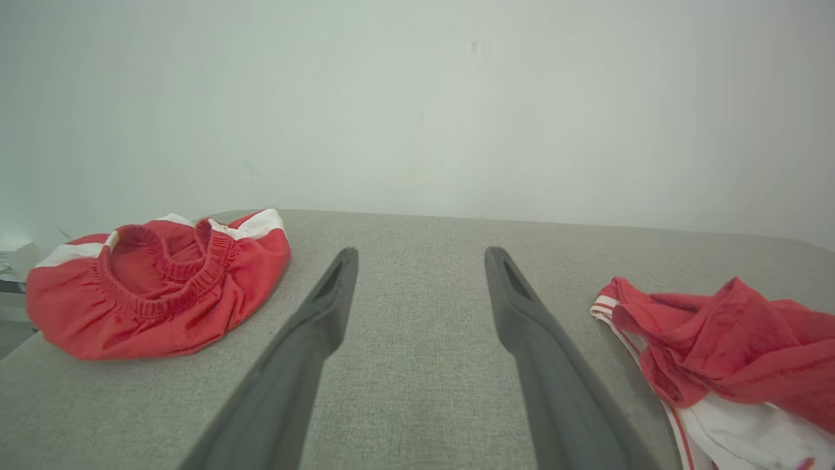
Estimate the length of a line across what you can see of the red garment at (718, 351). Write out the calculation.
Physical span ≈ 7.8 cm
Edges: (712, 391), (731, 280)
Apparent span = √((731 - 712)² + (391 - 280)²) = 113 px
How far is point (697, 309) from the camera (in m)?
0.235
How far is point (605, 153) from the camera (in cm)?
58.7
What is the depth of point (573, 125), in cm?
56.6
